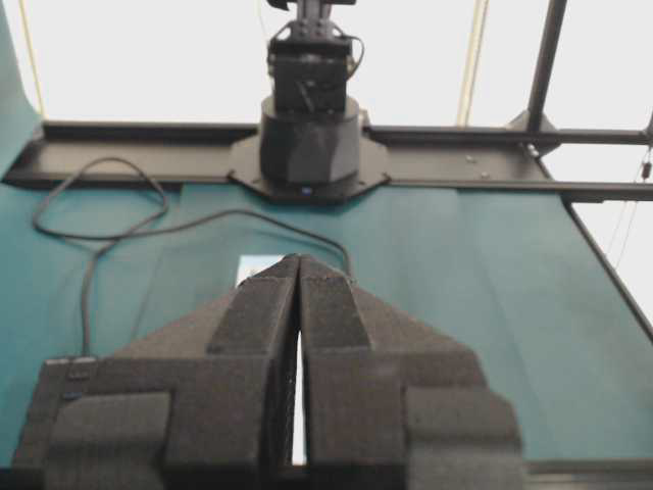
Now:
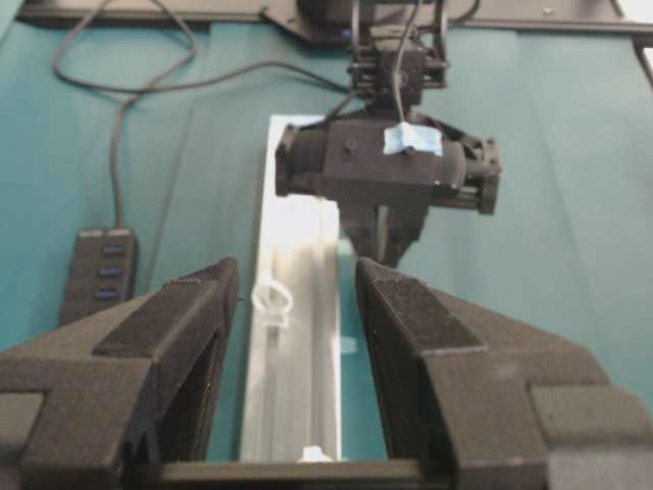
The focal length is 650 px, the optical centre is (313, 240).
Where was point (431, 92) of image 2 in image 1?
[381, 237]
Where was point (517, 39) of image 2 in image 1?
[458, 195]
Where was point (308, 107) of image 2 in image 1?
[270, 252]
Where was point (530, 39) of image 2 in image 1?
[469, 195]
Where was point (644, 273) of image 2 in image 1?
[589, 389]
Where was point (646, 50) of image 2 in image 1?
[574, 205]
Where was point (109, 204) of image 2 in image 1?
[77, 338]
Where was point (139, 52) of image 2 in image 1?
[114, 209]
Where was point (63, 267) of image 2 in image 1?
[27, 396]
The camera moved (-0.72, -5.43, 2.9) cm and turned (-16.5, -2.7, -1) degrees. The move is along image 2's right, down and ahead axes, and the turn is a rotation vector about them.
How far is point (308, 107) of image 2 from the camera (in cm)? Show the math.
In image 1: (270, 252)
Lens distortion: small
With the camera's turn undone = (270, 252) rotated by (16.5, 2.7, 1) degrees = (301, 60)
Parallax in y = 60 - 107 = -47 px
Pixels from centre = 60 - 240 = -180 px
Depth = (focal length × move down - pixels from centre × move ahead) / parallax = (650 × (-5.43) - (-180) × 2.9) / (-47) = (-3529.5 - (-522)) / (-47) = -3007.5 / (-47) = 64.0 cm
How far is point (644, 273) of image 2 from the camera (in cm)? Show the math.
In image 1: (589, 389)
Lens distortion: small
With the camera's turn undone = (589, 389) rotated by (16.5, 2.7, 1) degrees = (618, 205)
Parallax in y = 205 - 273 = -68 px
Pixels from centre = 205 - 240 = -35 px
Depth = (focal length × move down - pixels from centre × move ahead) / parallax = (650 × (-5.43) - (-35) × 2.9) / (-68) = (-3529.5 - (-101.5)) / (-68) = -3428 / (-68) = 50.4 cm
